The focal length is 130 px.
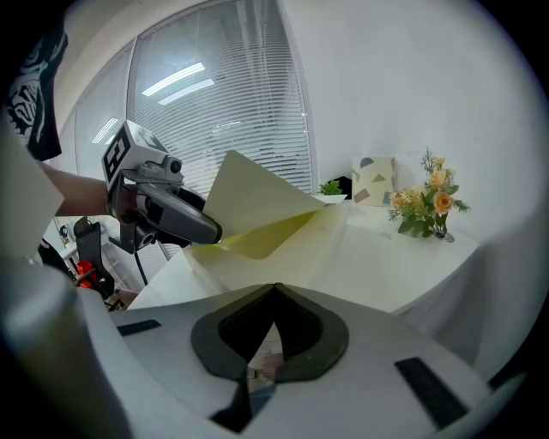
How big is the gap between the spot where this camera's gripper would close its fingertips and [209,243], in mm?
63

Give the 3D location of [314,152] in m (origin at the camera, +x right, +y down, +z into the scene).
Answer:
(0.192, -0.329, 0.586)

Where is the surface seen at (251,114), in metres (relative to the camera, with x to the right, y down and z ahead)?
(-0.118, -0.521, 0.539)

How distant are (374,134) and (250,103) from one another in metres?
0.621

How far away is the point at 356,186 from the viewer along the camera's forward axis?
0.471m

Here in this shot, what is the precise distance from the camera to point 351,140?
55.1 centimetres

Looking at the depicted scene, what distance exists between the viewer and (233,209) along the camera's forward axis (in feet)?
0.406

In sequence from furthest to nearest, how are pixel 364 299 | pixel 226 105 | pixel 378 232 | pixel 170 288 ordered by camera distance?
1. pixel 226 105
2. pixel 378 232
3. pixel 170 288
4. pixel 364 299

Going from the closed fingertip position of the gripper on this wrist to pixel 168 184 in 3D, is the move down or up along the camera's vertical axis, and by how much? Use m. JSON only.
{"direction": "up", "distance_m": 0.097}

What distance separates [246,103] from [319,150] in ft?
1.444

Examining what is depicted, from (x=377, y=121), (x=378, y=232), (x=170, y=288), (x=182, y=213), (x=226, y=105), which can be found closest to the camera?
(x=182, y=213)

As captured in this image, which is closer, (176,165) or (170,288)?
(176,165)

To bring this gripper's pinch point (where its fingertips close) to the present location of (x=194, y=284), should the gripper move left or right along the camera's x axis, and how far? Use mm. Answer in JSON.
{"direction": "left", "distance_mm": 139}

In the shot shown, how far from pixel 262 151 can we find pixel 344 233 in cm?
54.5

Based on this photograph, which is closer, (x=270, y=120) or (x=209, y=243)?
(x=209, y=243)

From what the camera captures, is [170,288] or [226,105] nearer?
[170,288]

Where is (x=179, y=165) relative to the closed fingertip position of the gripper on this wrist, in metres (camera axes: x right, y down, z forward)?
(-0.128, -0.127, 0.044)

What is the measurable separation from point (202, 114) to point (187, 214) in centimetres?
73.6

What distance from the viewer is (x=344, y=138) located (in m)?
0.549

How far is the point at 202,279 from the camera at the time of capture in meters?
0.205

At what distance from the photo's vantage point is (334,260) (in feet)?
0.719

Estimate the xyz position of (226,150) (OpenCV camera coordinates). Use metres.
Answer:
(-0.252, -0.349, 0.594)

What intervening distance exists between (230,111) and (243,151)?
221 mm

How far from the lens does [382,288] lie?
0.136m

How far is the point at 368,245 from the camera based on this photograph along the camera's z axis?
233 millimetres

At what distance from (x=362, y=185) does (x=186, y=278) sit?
0.613 metres

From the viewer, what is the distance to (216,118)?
0.528 m
